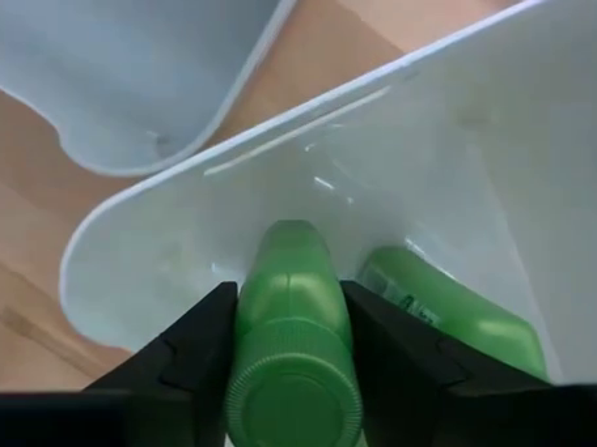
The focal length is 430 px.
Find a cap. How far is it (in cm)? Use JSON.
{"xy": [292, 407], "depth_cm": 6.9}
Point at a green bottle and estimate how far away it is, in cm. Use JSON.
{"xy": [397, 275], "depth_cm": 13.5}
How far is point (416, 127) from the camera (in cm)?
16.1
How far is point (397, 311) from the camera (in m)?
0.086
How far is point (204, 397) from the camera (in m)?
0.066
